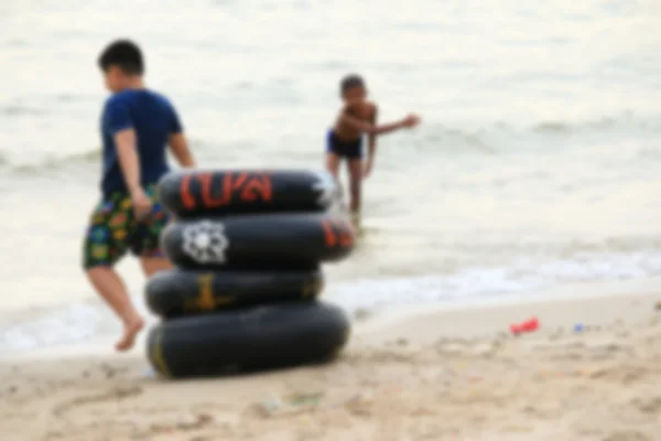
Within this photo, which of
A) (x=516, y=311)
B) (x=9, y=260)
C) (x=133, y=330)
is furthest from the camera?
(x=9, y=260)

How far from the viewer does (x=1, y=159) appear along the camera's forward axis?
31547 millimetres

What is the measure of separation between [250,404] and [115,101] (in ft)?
8.93

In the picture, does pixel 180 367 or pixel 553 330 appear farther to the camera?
pixel 553 330

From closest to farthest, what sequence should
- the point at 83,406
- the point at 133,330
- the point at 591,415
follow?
the point at 591,415
the point at 83,406
the point at 133,330

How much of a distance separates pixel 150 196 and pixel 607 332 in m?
2.64

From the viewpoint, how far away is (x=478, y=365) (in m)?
10.7

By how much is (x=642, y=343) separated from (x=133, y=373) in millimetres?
2690

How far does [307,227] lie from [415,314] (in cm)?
471

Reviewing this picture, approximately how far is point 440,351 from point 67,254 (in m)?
9.28

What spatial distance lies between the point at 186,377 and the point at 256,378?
45cm

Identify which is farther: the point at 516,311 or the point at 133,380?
the point at 516,311

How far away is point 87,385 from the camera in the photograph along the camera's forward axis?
36.9ft

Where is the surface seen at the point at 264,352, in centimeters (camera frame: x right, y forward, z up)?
(-30, 1069, -61)

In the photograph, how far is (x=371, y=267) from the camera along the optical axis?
19.4 metres

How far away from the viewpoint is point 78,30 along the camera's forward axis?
183 ft

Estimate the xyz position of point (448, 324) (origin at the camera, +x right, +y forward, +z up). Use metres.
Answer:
(0.77, 15.04, -0.68)

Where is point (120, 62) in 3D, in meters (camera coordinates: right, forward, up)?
(-1.08, 11.92, 0.81)

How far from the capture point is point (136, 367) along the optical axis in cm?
1271

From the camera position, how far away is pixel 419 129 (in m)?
39.3

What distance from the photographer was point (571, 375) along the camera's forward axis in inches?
385

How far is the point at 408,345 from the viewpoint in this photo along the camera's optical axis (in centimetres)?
1285

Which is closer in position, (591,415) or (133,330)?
(591,415)
